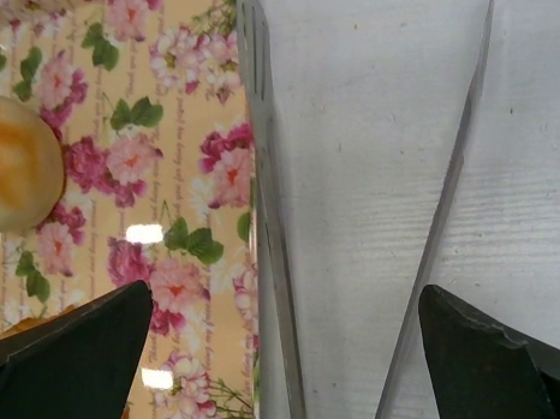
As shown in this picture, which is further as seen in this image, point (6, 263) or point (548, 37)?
point (6, 263)

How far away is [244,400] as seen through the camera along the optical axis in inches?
9.44

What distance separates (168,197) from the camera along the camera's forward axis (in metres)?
0.271

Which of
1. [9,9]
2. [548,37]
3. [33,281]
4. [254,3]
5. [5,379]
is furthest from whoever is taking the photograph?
[9,9]

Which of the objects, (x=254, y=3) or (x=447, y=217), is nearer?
(x=447, y=217)

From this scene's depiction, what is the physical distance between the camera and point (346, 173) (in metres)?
0.239

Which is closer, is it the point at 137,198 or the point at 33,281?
the point at 137,198

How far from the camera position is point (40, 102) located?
31.7cm

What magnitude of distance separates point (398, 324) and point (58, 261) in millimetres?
209

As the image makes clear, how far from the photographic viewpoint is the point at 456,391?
0.112 metres

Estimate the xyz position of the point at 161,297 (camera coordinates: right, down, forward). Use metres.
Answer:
(-0.066, 0.049, 0.264)

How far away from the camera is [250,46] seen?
24.3 cm

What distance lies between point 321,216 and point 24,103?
0.219 meters

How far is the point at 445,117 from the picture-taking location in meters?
0.225

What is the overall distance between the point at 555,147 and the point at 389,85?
82 millimetres

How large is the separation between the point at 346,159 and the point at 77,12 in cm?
20.7

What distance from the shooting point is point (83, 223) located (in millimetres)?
290

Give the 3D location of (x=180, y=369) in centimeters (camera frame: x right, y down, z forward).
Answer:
(-5.4, 8.8, 25.5)

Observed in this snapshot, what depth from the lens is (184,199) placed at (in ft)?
0.876

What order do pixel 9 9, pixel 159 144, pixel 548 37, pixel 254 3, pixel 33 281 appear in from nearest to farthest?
1. pixel 548 37
2. pixel 254 3
3. pixel 159 144
4. pixel 33 281
5. pixel 9 9

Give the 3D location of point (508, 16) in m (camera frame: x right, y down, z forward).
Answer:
(0.107, -0.090, 0.220)

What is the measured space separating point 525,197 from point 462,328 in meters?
0.123

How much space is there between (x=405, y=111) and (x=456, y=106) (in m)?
0.024
